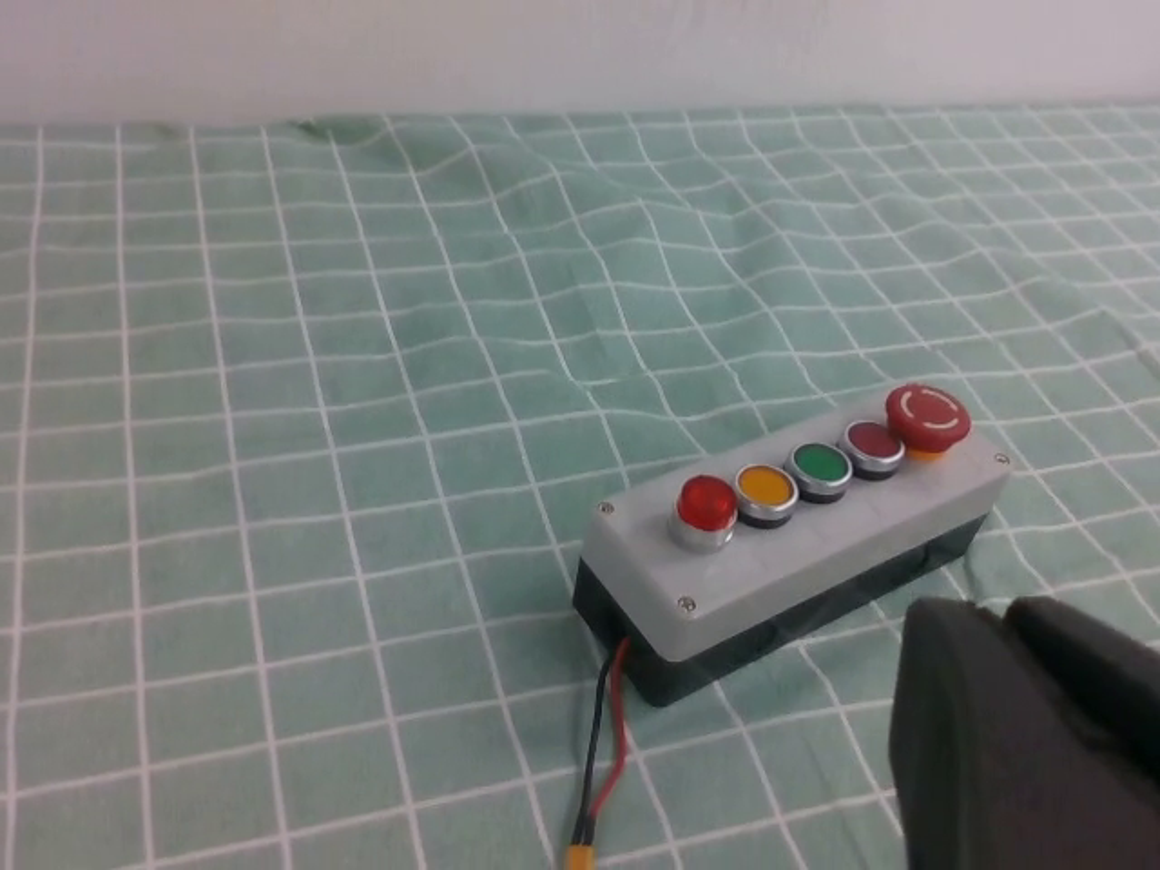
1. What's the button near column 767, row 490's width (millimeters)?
Probably around 26mm.
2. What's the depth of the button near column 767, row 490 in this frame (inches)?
18.6in or so.
